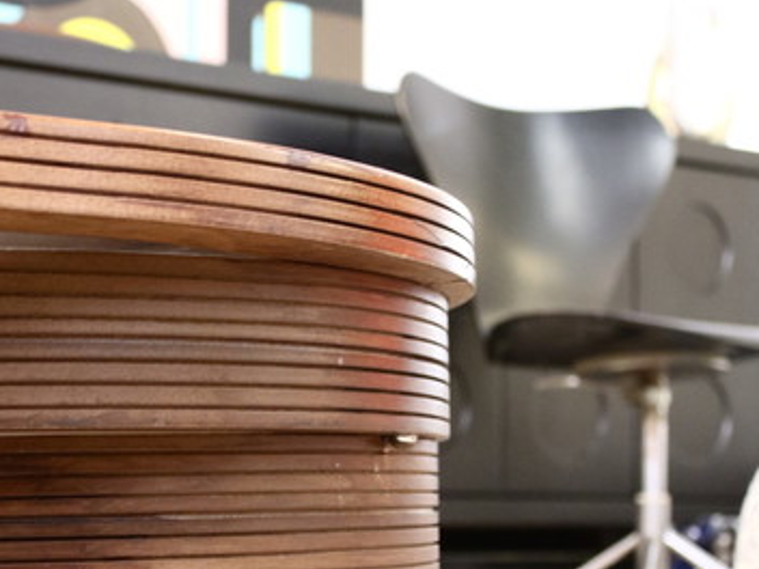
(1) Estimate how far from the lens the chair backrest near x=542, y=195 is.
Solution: About 285.0 centimetres.
